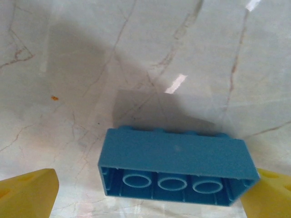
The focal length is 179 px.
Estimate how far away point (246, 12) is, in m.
0.05
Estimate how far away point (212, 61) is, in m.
0.06
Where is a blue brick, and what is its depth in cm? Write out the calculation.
Position in the image: (175, 159)
Edges: (99, 159), (258, 173)
Size in the image = √((258 - 99)² + (173 - 159)²) = 160 px
True size ≈ 6.3 cm
Distance = focal length × true size / size in the image = 179 × 6.3 / 160 = 7.0 cm
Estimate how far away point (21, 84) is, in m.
0.07
